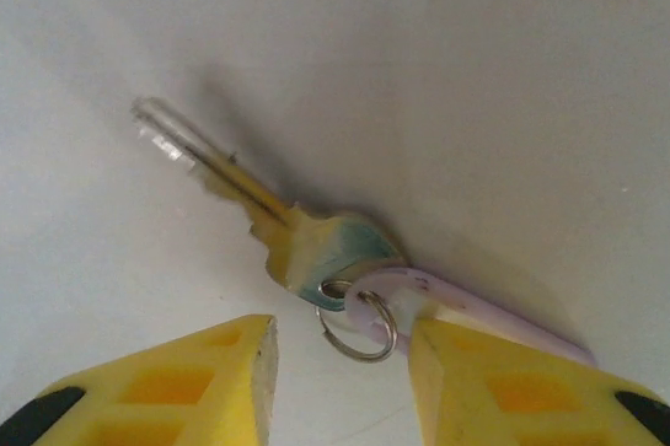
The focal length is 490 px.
Q: Checking alignment: is the key @ [272, 221] within 1.9 inches of the gripper's pointing line?
(a) No (b) Yes
A: b
Q: up or down in the image to move the gripper toward the pink tag @ [478, 311]?
(a) down (b) up
A: b
Q: Is the hand placed to the left of the pink tag @ [478, 311]?
(a) Yes (b) No
A: a
